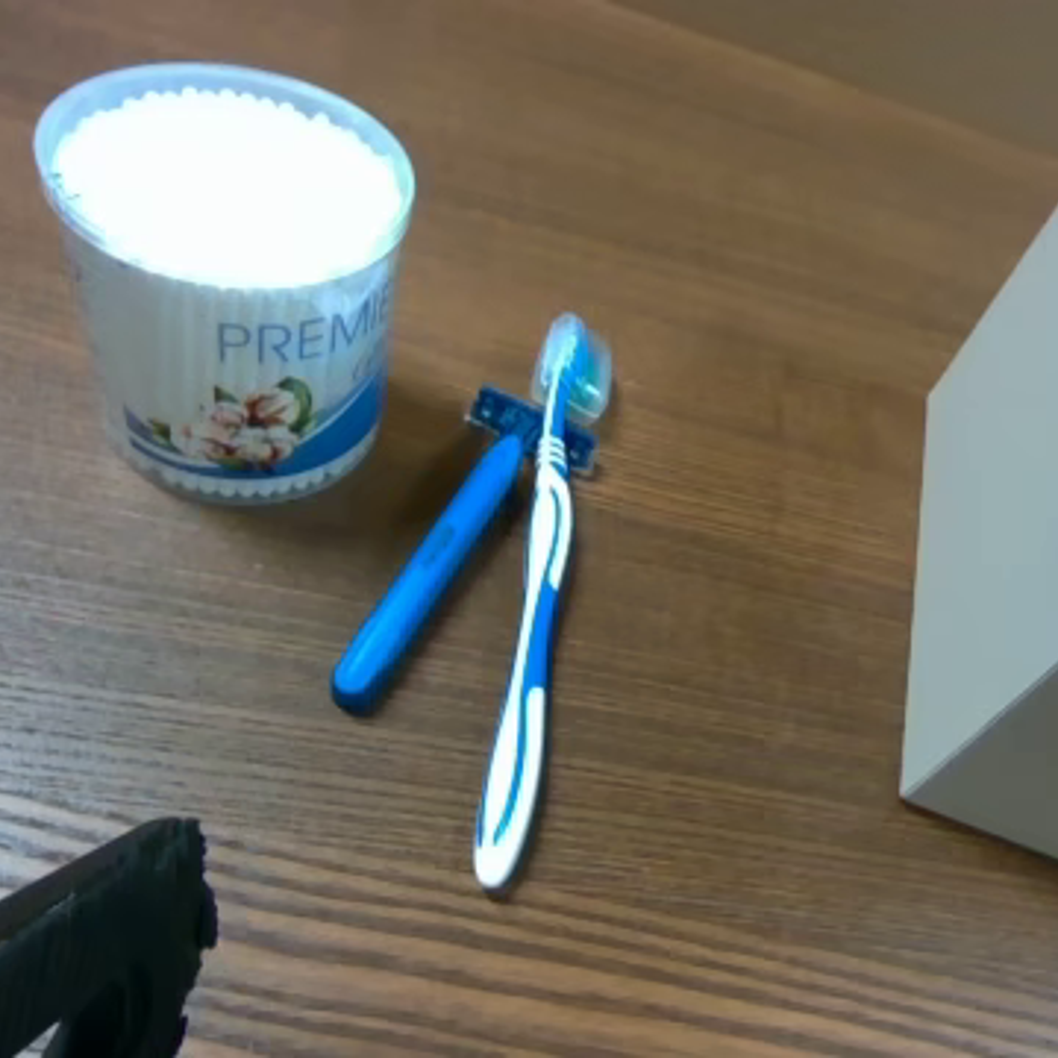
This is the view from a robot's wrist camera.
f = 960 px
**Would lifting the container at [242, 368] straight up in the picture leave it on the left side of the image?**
yes

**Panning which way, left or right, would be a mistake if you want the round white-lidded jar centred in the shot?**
right

